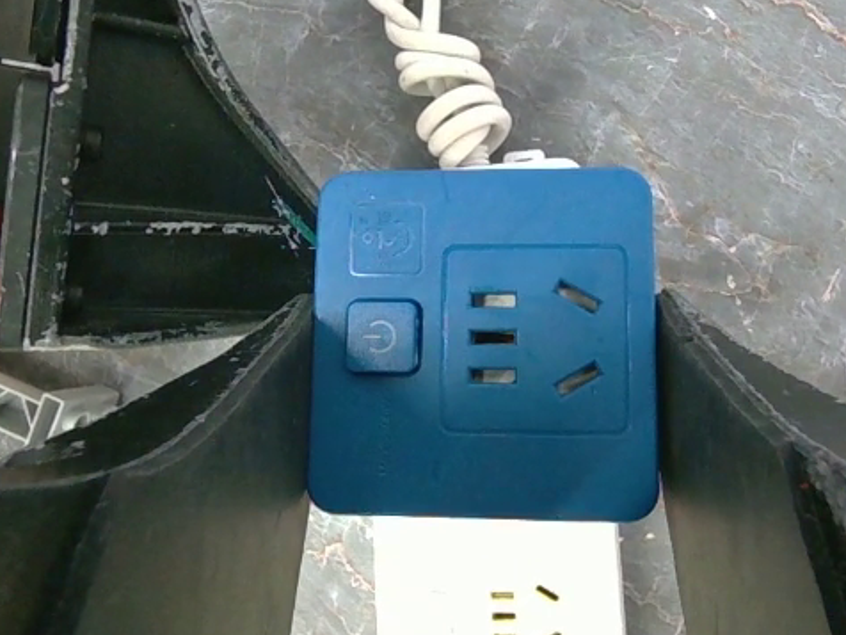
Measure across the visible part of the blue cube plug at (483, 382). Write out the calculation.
Real size ~ 5.7 cm
Endpoints: (483, 169), (483, 516)
Size in the image = 516 - 169 = 347 px
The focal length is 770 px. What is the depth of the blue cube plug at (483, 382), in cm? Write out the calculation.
Distance = focal length * real size / size in the image = 770 * 5.7 / 347 = 12.6 cm
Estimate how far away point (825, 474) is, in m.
0.068
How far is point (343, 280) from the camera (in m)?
0.132
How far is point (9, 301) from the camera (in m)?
0.138
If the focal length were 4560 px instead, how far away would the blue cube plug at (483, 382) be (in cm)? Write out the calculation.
Distance = focal length * real size / size in the image = 4560 * 5.7 / 347 = 74.9 cm
